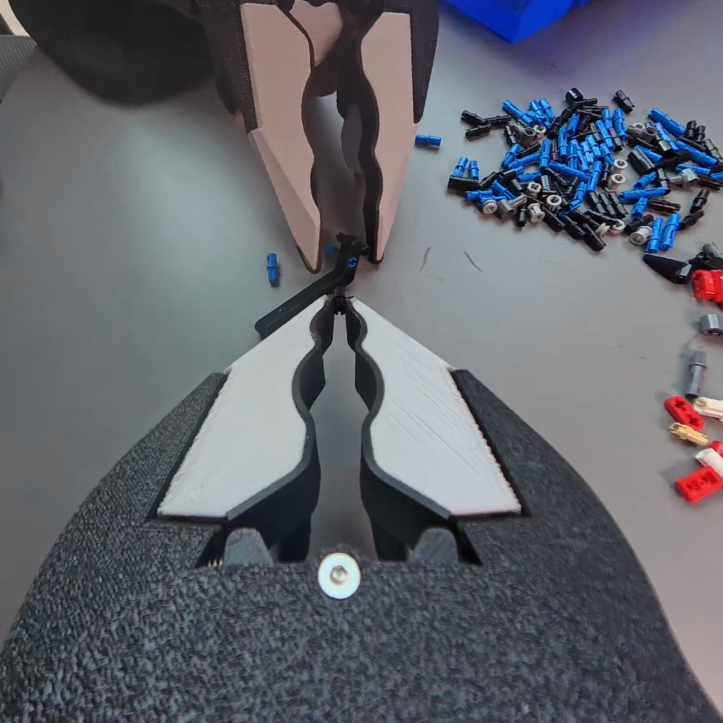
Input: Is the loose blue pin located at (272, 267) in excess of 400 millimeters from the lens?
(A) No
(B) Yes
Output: A
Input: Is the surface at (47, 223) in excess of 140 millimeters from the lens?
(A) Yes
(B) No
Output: A
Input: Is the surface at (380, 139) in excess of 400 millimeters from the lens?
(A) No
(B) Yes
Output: A
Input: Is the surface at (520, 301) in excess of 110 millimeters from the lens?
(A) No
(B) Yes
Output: B
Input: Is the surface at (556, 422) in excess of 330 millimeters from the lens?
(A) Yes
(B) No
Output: B
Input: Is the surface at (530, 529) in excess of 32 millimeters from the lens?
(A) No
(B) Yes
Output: B
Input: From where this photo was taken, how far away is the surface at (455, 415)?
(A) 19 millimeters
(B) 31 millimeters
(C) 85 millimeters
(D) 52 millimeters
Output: C
